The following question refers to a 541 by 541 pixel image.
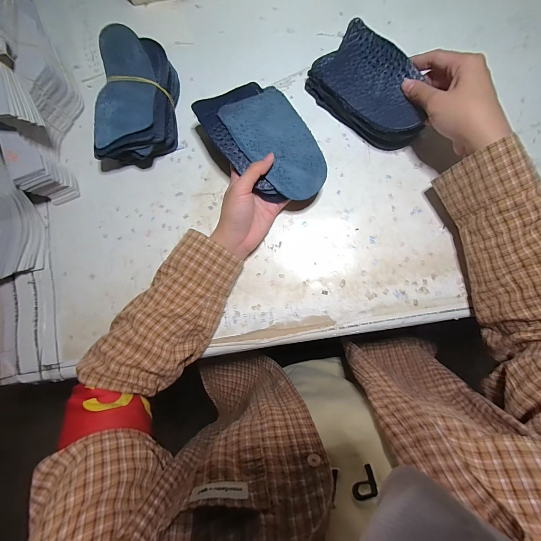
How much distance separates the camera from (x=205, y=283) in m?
0.30

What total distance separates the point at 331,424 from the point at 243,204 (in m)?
0.23

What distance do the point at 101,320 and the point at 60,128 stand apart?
10.91 inches

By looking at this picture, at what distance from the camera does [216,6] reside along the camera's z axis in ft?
1.29

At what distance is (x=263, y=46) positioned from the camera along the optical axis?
378mm

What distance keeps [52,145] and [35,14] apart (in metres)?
0.23

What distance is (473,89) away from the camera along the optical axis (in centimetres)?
24.6

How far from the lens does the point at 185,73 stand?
38.3 cm

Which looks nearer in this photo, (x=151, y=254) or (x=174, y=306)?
(x=174, y=306)

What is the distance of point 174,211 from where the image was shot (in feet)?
1.19

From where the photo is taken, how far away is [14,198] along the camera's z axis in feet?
1.14

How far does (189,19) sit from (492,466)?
2.003ft

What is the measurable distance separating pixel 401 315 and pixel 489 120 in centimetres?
20.9

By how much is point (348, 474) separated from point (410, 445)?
5.2cm

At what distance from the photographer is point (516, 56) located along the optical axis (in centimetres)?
34.2

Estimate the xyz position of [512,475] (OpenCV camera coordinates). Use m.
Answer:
(0.155, 0.131, 0.171)

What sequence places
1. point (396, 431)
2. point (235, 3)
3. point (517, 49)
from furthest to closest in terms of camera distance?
point (235, 3) > point (517, 49) > point (396, 431)

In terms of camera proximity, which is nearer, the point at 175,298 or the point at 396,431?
the point at 396,431

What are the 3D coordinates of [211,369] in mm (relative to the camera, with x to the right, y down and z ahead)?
(-122, 206, 554)

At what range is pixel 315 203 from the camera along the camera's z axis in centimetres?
34.6

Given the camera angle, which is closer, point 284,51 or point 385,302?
point 385,302

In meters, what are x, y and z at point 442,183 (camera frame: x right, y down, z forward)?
(0.187, -0.094, 0.290)

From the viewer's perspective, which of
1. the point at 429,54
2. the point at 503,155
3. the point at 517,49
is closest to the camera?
the point at 503,155
